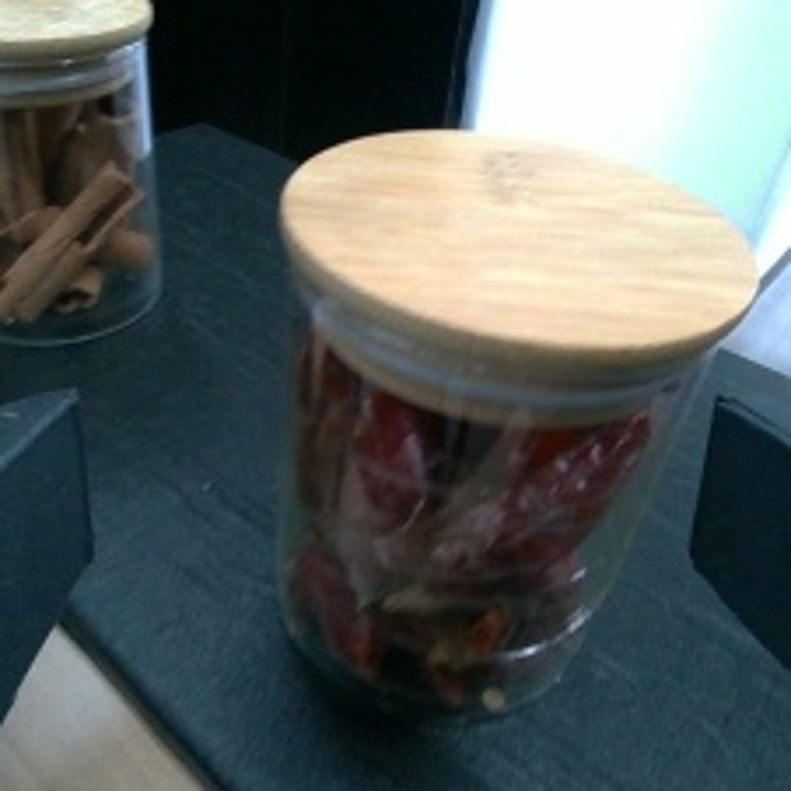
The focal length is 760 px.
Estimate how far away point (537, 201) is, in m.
0.116
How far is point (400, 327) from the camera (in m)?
0.092
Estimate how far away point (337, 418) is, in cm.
11.0
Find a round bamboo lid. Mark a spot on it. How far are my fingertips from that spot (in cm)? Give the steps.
Where the fingertips would meet: at (383, 446), depth ≈ 11.2 cm
Round bamboo lid: at (502, 246), depth ≈ 10.4 cm
Ahead = object depth - fingertip depth = 10.4 - 11.2 = -0.8 cm
Right of the fingertips ≈ 1.6 cm
Down from the fingertips ≈ -2.8 cm
Total distance = √(ahead² + right² + down²) = √((-0.8)² + 1.6² + (-2.8)²) = 3.3 cm
